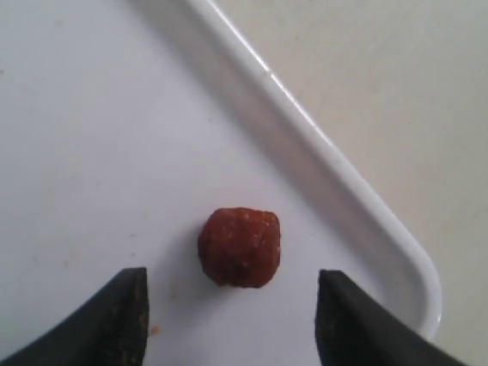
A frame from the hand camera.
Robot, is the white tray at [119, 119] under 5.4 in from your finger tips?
yes
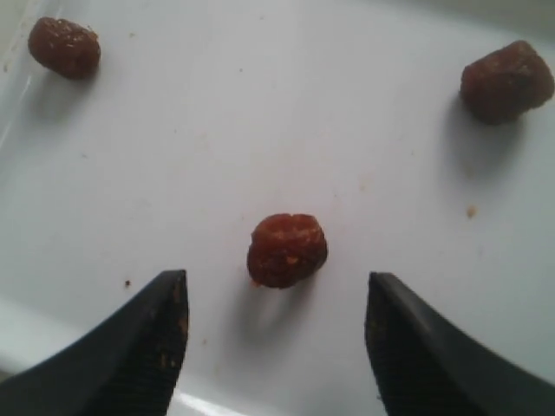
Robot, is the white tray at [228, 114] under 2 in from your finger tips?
no
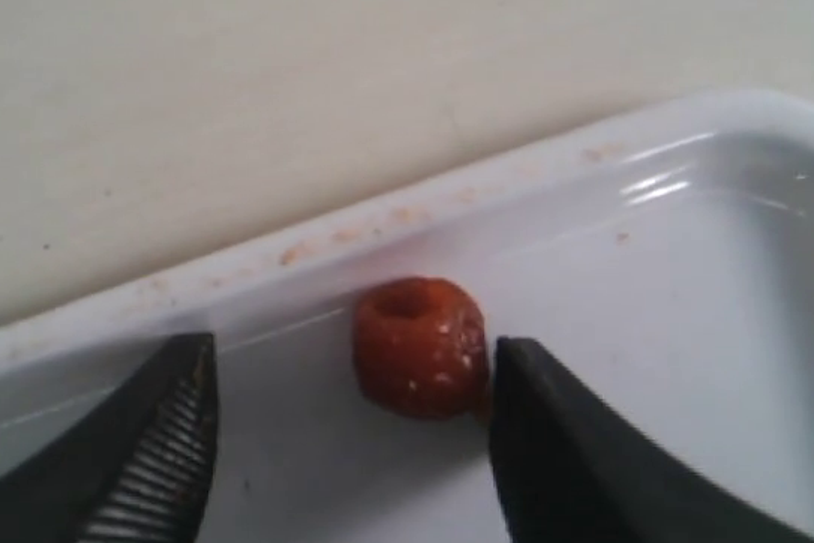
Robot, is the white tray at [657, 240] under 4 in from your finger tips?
yes
